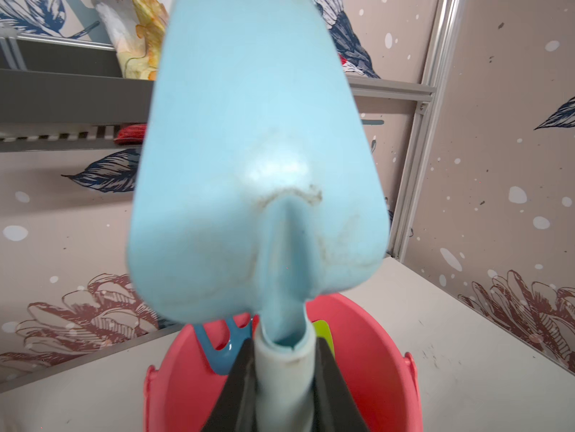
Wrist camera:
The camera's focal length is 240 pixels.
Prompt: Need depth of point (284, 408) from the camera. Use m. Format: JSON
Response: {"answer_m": 0.07}

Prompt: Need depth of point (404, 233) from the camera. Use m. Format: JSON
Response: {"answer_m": 0.74}

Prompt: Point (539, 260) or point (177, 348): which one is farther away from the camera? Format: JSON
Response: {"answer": "point (539, 260)"}

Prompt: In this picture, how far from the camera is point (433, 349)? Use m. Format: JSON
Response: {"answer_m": 0.44}

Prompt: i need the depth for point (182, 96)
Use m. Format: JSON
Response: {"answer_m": 0.06}

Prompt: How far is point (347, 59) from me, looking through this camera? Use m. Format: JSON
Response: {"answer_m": 0.50}

